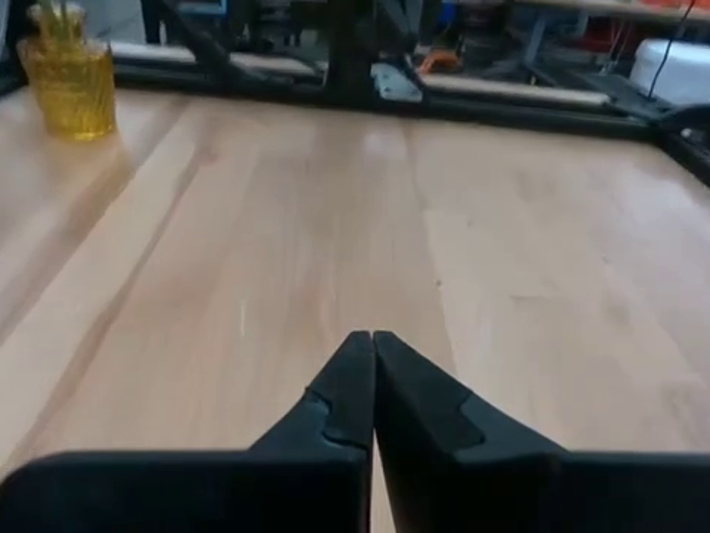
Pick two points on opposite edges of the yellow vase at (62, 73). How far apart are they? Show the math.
Actual size: about 7.3 cm
Endpoints: (30, 85), (111, 56)
Size in pixels = sqrt((111 - 30)^2 + (85 - 56)^2) = 86 px
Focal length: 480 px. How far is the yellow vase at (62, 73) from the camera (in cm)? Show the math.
Distance from the camera = focal length * actual size / size in pixels = 480 * 7.3 / 86 = 40.7 cm
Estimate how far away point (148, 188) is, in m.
0.377
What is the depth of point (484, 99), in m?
0.585
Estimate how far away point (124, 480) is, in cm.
3.4
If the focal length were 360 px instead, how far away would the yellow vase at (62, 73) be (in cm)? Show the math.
Distance from the camera = focal length * actual size / size in pixels = 360 * 7.3 / 86 = 30.6 cm
